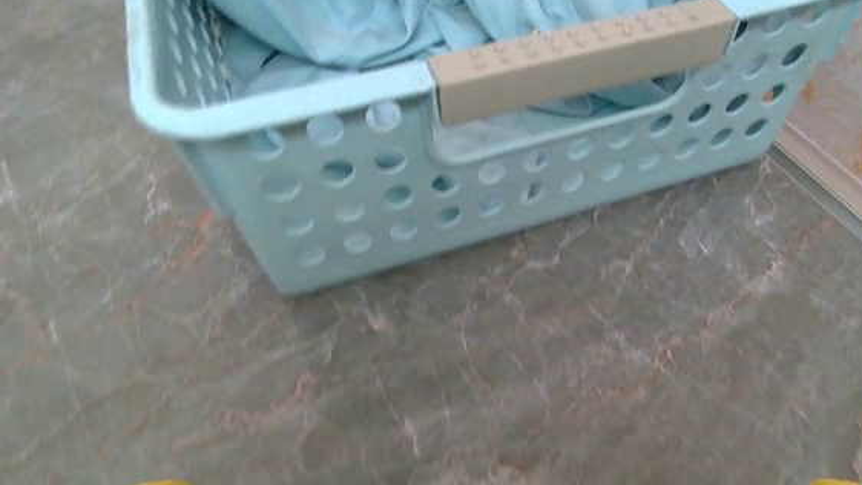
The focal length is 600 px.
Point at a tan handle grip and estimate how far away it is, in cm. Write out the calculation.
Location: (502, 77)
Endpoints: (579, 25), (593, 89)
Apparent size = sqrt((593 - 579)**2 + (89 - 25)**2) = 66 px
True size ~ 1.6 cm
Distance = focal length * true size / apparent size = 600 * 1.6 / 66 = 14.5 cm
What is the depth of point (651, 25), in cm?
14.5
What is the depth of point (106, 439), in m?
0.174
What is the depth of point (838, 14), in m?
0.175
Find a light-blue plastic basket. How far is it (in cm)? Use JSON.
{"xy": [342, 180], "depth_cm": 16.0}
